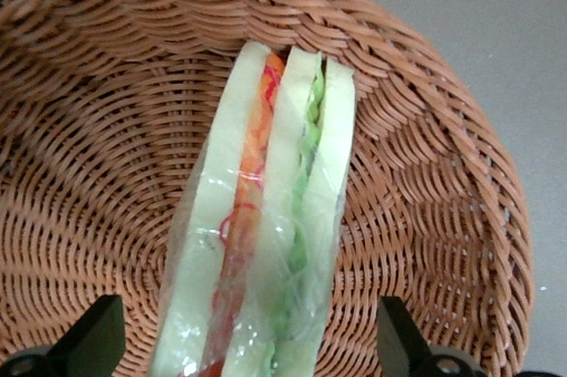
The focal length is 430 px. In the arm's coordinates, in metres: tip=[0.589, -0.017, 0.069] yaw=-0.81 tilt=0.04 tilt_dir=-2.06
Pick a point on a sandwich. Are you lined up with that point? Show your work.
Sandwich: pixel (261, 258)
Where the gripper would land: (254, 302)
Offset right in the image ~ 0.005 m
Offset up in the image ~ 0.030 m
Image right, in the arm's axes = (cos(yaw), sin(yaw)) = (cos(-0.81), sin(-0.81)) = (0.689, -0.724)
Image up, in the arm's axes = (-sin(yaw), cos(yaw)) = (0.724, 0.689)
Move = offset right * image right + offset up * image up = 0.005 * (0.689, -0.724) + 0.030 * (0.724, 0.689) = (0.025, 0.017) m
Target = tip + move = (0.589, -0.017) + (0.025, 0.017) = (0.614, 0.000) m
Length of the move = sqrt(0.025**2 + 0.017**2) = 0.030 m
Lined up (within 0.02 m)? 0.030 >= 0.02, so no
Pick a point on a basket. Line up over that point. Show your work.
Basket: pixel (59, 136)
Where the gripper would land: (254, 302)
Offset right in the image ~ -0.093 m
Offset up in the image ~ 0.057 m
Image right, in the arm's axes = (cos(yaw), sin(yaw)) = (cos(-0.81), sin(-0.81)) = (0.689, -0.724)
Image up, in the arm's axes = (-sin(yaw), cos(yaw)) = (0.724, 0.689)
Move = offset right * image right + offset up * image up = -0.093 * (0.689, -0.724) + 0.057 * (0.724, 0.689) = (-0.023, 0.107) m
Target = tip + move = (0.589, -0.017) + (-0.023, 0.107) = (0.566, 0.090) m
Length of the move = sqrt((-0.023)**2 + 0.107**2) = 0.109 m
Already lined up (within 0.02 m)? 0.109 >= 0.02, so no
